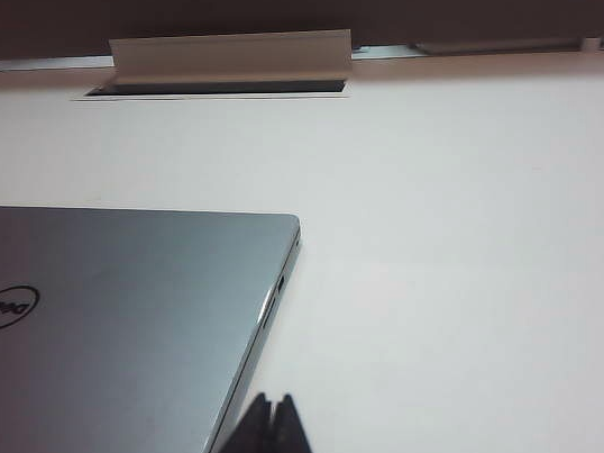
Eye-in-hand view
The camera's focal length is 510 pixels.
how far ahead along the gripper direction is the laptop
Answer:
In the pointing direction, the distance still to close between the jaws and the laptop is 15 centimetres.
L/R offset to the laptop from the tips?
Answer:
To line the gripper up with the laptop, it needs to move 11 centimetres to the left.
